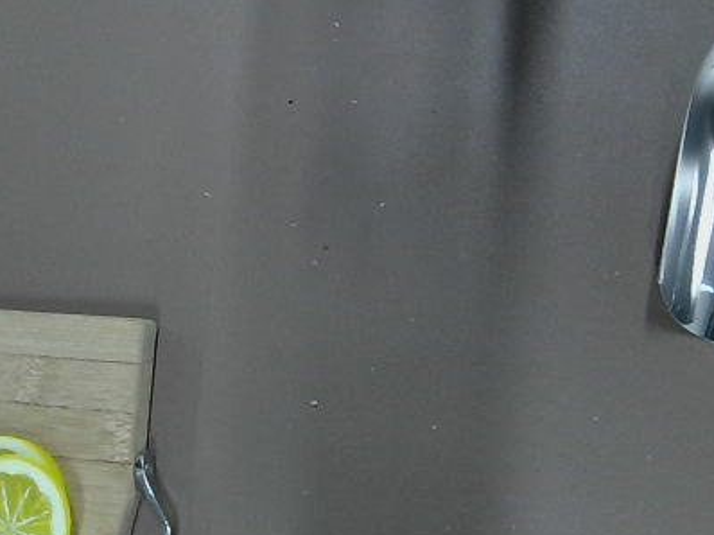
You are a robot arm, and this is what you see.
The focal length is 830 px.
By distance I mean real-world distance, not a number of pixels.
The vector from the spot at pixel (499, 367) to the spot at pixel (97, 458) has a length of 185 millimetres.
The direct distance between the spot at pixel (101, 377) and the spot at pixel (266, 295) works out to 84 millimetres.
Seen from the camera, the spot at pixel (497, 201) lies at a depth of 375 millimetres.
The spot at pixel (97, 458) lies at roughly 376 millimetres from the camera.
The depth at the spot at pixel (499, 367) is 368 millimetres.
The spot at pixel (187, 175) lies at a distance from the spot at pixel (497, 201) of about 149 millimetres.
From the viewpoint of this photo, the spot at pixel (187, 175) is 403 millimetres away.
